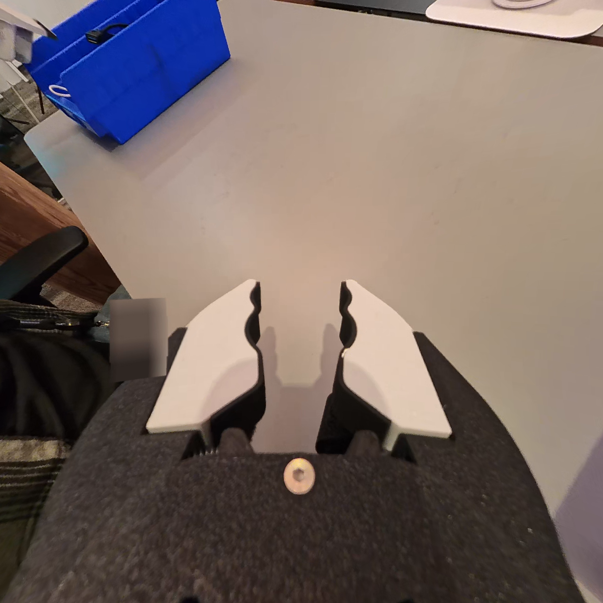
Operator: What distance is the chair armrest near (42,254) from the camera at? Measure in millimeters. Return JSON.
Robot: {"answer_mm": 431}
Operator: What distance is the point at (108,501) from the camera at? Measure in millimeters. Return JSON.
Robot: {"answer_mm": 48}
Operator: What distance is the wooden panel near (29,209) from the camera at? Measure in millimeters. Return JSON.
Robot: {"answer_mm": 612}
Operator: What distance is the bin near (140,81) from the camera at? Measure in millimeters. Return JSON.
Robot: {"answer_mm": 394}
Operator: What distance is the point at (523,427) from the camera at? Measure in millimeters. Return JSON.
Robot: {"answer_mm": 168}
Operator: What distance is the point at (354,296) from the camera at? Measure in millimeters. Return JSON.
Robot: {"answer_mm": 113}
